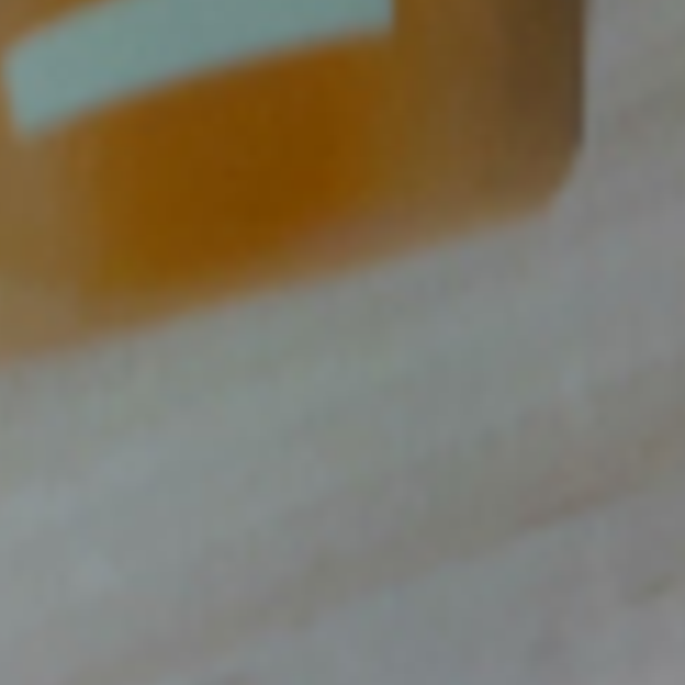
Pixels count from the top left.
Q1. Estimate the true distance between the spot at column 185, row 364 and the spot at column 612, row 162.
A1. 0.038 meters.

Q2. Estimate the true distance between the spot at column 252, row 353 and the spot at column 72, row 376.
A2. 0.016 meters.

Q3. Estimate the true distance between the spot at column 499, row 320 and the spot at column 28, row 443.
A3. 0.042 meters.

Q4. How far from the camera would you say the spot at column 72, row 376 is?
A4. 0.118 meters.

